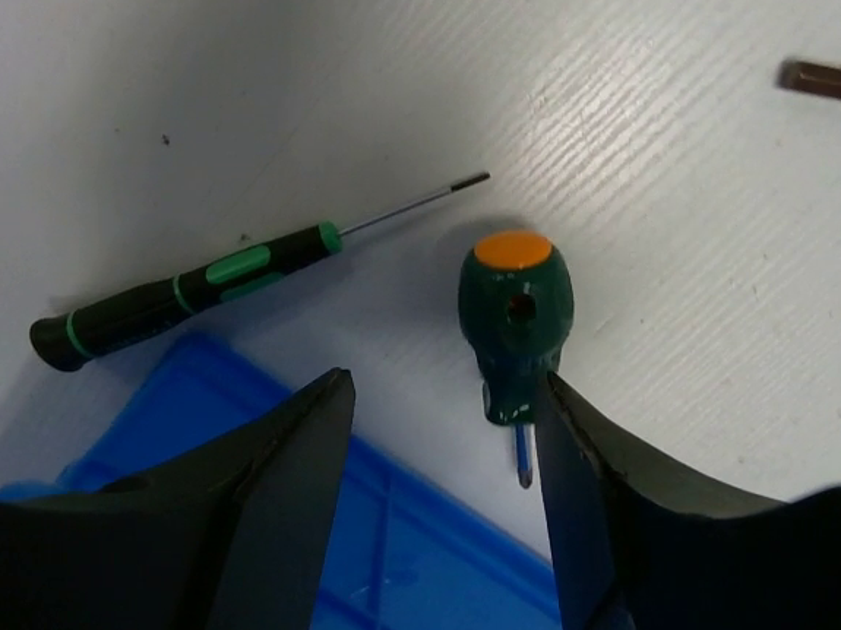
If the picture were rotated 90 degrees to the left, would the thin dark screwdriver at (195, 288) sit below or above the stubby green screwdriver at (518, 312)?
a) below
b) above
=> a
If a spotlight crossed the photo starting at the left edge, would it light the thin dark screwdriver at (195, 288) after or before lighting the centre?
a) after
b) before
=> b
